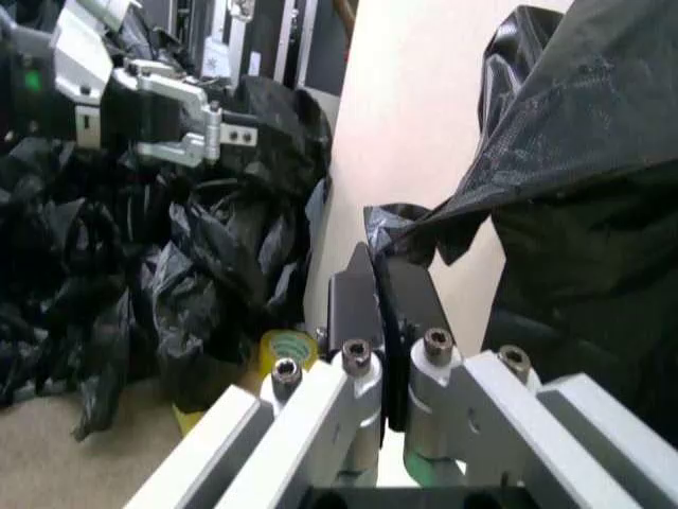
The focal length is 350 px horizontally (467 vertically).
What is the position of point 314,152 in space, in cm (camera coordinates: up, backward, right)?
(17.8, -78.7, -4.7)

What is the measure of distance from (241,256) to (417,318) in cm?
55.1

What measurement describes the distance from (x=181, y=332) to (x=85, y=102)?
1.178 feet

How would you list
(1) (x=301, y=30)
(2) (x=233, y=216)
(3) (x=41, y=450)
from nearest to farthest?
(3) (x=41, y=450) < (2) (x=233, y=216) < (1) (x=301, y=30)

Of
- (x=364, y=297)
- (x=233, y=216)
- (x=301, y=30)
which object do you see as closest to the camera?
(x=364, y=297)

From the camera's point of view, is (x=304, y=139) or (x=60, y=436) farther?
(x=304, y=139)

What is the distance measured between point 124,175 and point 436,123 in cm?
59.9

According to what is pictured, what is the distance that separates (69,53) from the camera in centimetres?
20.0

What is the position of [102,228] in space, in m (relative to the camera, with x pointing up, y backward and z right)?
(0.038, -0.631, -0.431)

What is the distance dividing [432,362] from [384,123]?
644mm

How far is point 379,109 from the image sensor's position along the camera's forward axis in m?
0.694

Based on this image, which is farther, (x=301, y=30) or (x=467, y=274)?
(x=301, y=30)

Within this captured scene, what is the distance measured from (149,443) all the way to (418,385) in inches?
23.34

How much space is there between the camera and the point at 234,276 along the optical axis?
1.979 ft

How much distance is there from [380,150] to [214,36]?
0.691m

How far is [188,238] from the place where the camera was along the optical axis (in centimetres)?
59.4

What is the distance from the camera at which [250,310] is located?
25.34 inches

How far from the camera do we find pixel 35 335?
562mm

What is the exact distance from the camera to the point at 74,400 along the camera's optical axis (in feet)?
1.853

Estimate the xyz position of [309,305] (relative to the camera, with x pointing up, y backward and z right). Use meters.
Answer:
(-0.095, -0.871, -0.063)

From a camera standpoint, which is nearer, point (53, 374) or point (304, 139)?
point (53, 374)

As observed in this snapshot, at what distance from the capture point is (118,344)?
1.744 ft

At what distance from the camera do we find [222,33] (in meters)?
1.053
